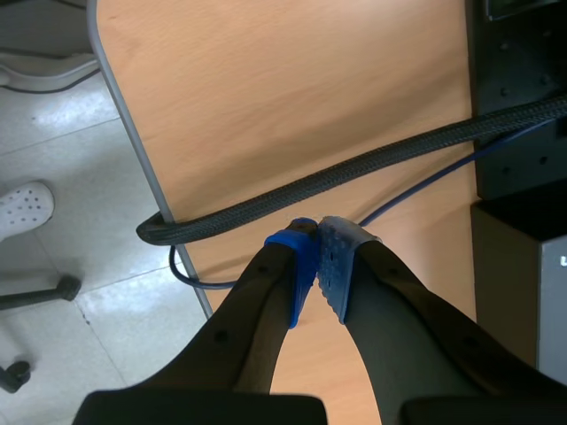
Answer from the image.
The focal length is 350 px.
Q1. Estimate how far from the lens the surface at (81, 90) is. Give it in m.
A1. 0.894 metres

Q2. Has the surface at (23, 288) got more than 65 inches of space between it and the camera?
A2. no

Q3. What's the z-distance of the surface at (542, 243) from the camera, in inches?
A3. 8.4 inches

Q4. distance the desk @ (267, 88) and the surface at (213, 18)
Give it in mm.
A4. 55 millimetres

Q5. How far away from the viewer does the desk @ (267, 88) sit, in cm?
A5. 23.9 centimetres

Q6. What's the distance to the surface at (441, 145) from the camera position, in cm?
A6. 23.2 centimetres

